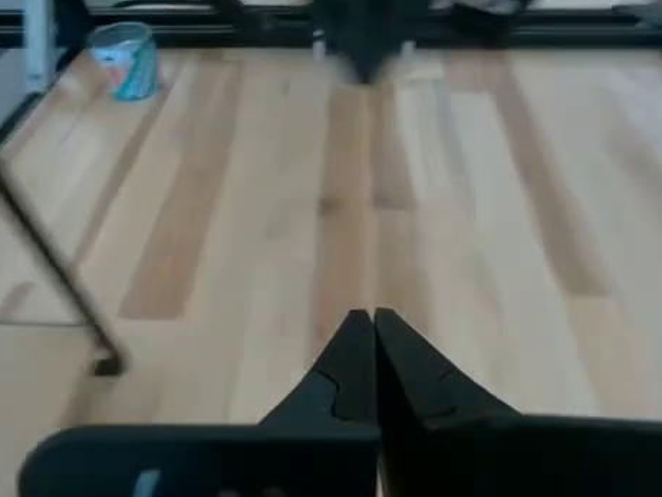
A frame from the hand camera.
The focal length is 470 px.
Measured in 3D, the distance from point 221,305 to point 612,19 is 61.0 cm.
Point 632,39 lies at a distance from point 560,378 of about 49.6 cm.
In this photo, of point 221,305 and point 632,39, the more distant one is point 632,39.
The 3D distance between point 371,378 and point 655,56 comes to 67.0 cm.
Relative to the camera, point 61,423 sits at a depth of 22.0 cm.
